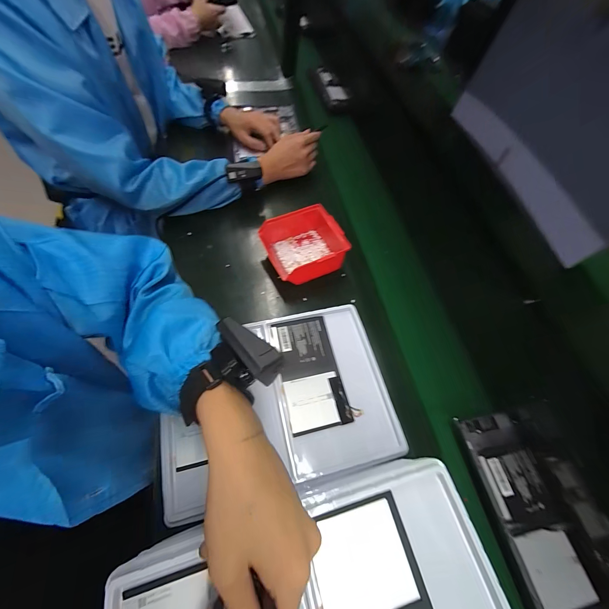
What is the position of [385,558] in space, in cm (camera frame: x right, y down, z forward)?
(8.9, 28.0, 31.0)

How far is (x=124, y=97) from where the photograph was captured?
559 mm

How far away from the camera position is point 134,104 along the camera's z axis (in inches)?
23.29

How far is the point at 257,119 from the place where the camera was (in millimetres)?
651

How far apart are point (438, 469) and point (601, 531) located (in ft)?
0.952

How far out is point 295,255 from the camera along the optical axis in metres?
0.545

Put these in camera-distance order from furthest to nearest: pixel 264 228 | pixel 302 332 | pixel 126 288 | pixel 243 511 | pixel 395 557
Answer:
pixel 264 228 → pixel 302 332 → pixel 395 557 → pixel 126 288 → pixel 243 511

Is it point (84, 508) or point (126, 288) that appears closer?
point (84, 508)

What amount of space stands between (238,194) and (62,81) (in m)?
0.298

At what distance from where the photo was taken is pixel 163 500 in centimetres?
35.0

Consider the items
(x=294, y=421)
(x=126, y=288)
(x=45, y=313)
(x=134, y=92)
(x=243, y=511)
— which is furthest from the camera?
(x=134, y=92)

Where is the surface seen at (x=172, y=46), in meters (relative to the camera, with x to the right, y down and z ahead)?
(-0.454, -0.886, 0.967)

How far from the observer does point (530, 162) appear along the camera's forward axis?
0.551 meters

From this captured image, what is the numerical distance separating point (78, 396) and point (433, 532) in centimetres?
36.2

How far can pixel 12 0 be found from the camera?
340mm

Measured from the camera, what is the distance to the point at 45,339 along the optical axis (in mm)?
220

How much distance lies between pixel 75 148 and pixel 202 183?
7.51 inches

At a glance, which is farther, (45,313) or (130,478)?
(130,478)

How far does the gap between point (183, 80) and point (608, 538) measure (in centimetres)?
117.0

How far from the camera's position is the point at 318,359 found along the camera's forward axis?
45.3 centimetres

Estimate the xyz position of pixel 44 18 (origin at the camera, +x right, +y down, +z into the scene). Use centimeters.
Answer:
(-33.8, -37.2, 36.5)

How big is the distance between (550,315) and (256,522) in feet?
3.730
